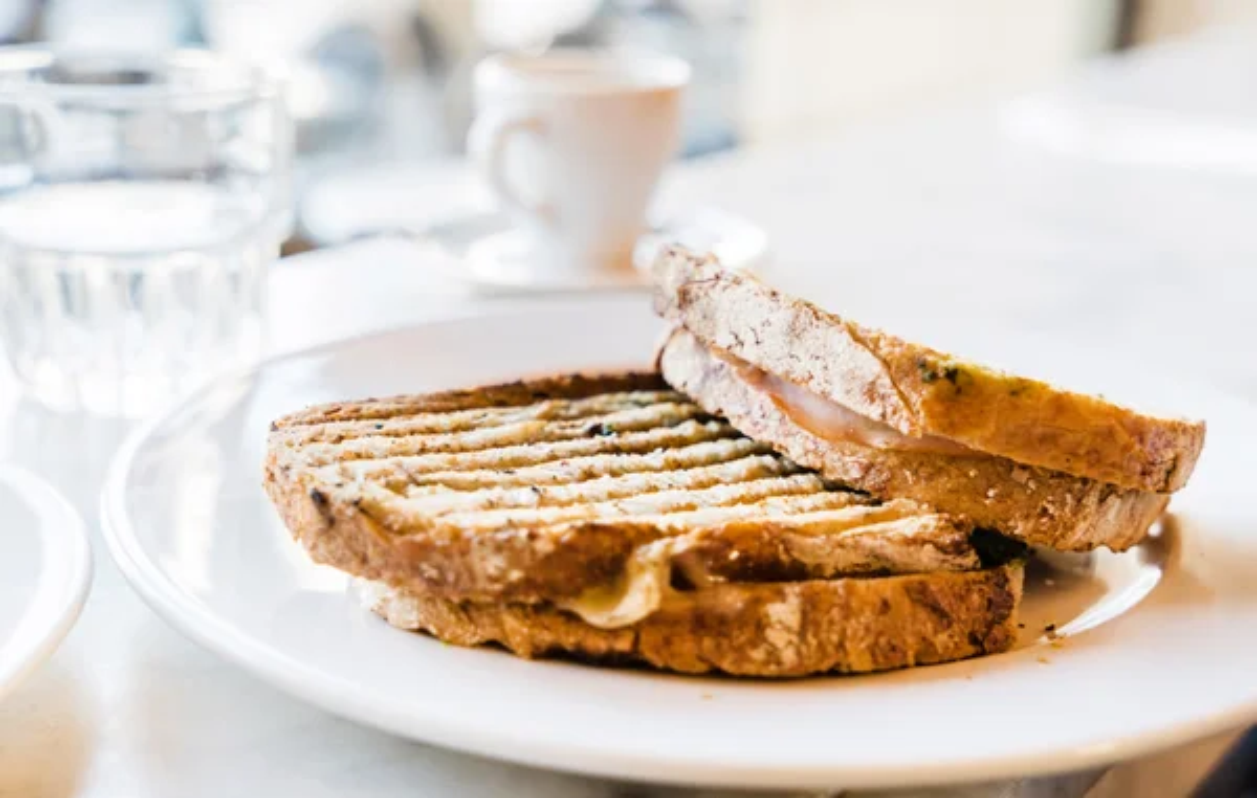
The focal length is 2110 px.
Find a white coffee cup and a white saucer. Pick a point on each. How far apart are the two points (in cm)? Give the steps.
White coffee cup: at (577, 147), depth ≈ 62.0 cm
White saucer: at (516, 262), depth ≈ 63.7 cm
Difference in the image plane ≈ 3.8 cm
Depth difference = 63.7 − 62.0 = 1.7 cm
Total distance = √(difference in the image plane² + depth difference²) = √(3.8² + 1.7²) = 4.2 cm
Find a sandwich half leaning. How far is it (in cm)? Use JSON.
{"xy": [918, 415], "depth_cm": 37.9}
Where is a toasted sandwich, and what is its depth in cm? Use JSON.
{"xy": [631, 533], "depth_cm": 35.0}
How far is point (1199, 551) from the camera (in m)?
0.40
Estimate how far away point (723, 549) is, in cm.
35.3
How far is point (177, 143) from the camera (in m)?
0.53
